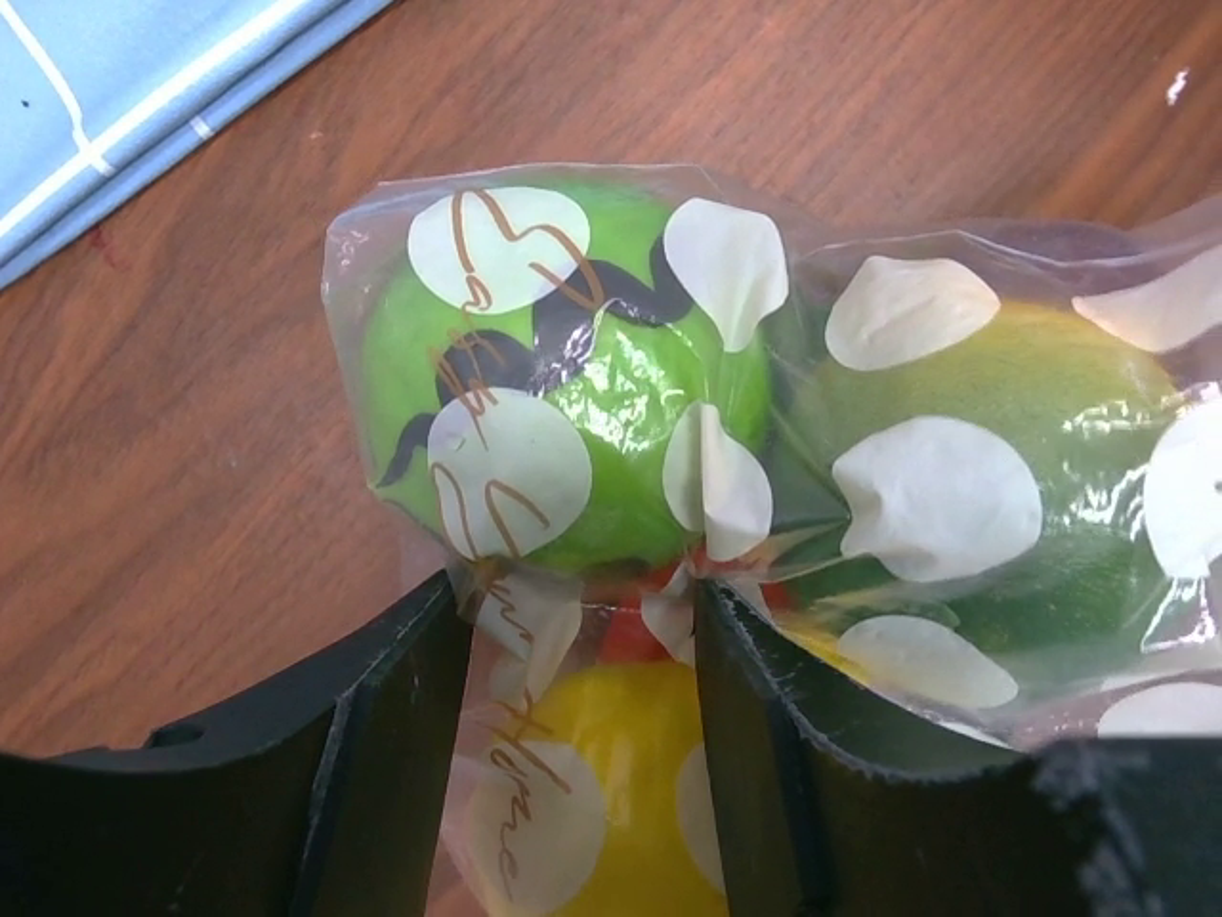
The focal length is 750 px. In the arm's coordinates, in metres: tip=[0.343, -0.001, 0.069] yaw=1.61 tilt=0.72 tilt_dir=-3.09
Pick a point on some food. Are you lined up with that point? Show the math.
Food: pixel (592, 803)
Where the gripper would land if it went straight down: (582, 587)
Offset right in the image ~ 0.003 m
Offset up in the image ~ -0.034 m
Image right, in the arm's axes = (cos(yaw), sin(yaw)) = (cos(1.61), sin(1.61)) = (-0.039, 0.999)
Image up, in the arm's axes = (-sin(yaw), cos(yaw)) = (-0.999, -0.039)
Move = offset right * image right + offset up * image up = 0.003 * (-0.039, 0.999) + (-0.034) * (-0.999, -0.039) = (0.034, 0.004) m
Goal = tip + move = (0.343, -0.001) + (0.034, 0.004) = (0.377, 0.003) m
Length of the move = sqrt(0.034**2 + 0.004**2) = 0.034 m
Lined up (within 0.02 m)? 0.034 >= 0.02, so no
